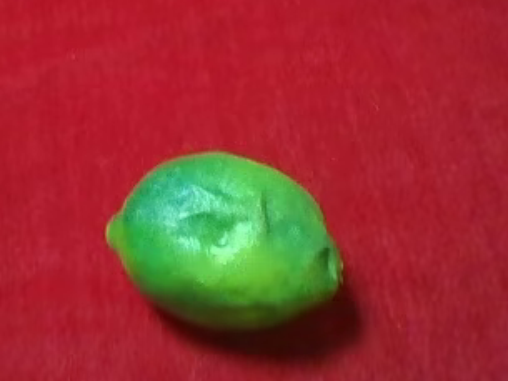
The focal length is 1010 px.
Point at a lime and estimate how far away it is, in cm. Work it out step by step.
Pixel: (219, 237)
Edge pixels: (136, 286), (312, 198)
Apparent span = √((312 - 136)² + (286 - 198)²) = 197 px
Real span ≈ 7.2 cm
Depth = focal length · real span / apparent span = 1010 · 7.2 / 197 = 36.9 cm
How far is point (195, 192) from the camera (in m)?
0.363
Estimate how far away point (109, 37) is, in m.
0.480
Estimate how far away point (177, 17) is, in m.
0.486
